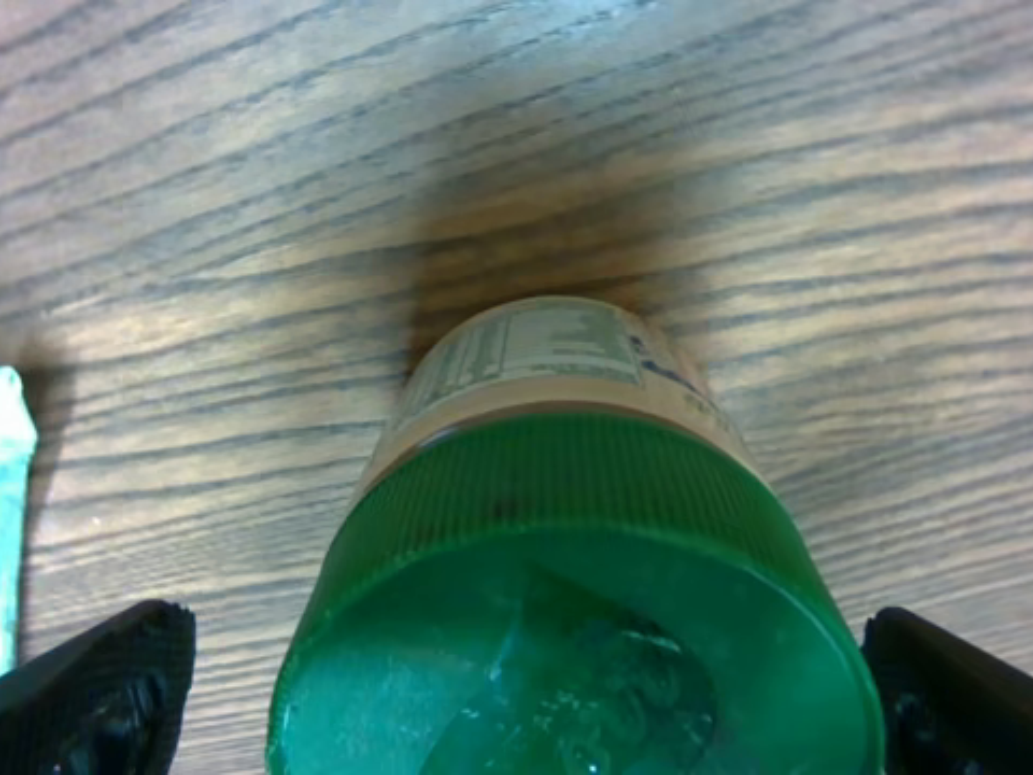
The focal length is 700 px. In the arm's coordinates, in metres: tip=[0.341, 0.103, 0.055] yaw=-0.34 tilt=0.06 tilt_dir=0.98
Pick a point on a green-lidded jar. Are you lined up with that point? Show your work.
Green-lidded jar: at (571, 621)
Where the gripper would land: (526, 443)
Offset right in the picture ~ 0.003 m
Offset up in the picture ~ 0.020 m, ignoring height (the point only appears below the landing spot because of the viewpoint)
Picture right, in the arm's axes = (cos(yaw), sin(yaw)) = (cos(-0.34), sin(-0.34)) = (0.943, -0.333)
Picture up, in the arm's axes = (-sin(yaw), cos(yaw)) = (0.333, 0.943)
Move = offset right * picture right + offset up * picture up = 0.003 * (0.943, -0.333) + 0.020 * (0.333, 0.943) = (0.009, 0.018) m
Target = tip + move = (0.341, 0.103) + (0.009, 0.018) = (0.350, 0.121) m
Length of the move = sqrt(0.009**2 + 0.018**2) = 0.02012 m
Lined up (within 0.02 m)? 0.02012 >= 0.02, so no
